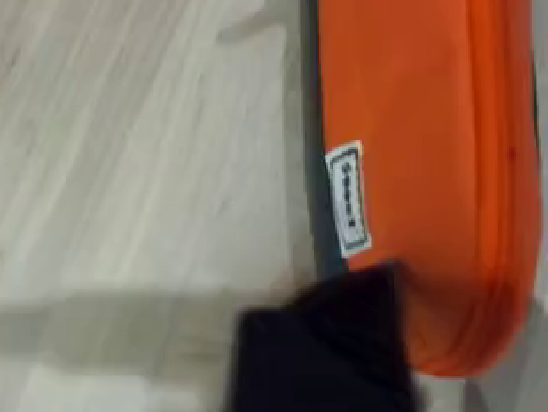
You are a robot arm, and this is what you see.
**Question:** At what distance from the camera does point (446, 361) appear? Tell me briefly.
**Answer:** Roughly 196 millimetres from the viewpoint.

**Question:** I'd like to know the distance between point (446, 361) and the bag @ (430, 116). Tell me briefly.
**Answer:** About 78 millimetres, straight-line.

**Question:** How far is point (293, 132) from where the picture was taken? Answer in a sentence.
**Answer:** The depth is 272 millimetres.

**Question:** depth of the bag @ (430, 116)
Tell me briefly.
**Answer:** 203 millimetres from the camera.

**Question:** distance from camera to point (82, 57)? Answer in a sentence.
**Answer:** It's 273 millimetres away.

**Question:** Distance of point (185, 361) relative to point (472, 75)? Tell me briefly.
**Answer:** Somewhere around 146 millimetres.

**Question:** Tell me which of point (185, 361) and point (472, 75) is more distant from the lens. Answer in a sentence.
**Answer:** Point (185, 361) is further away.

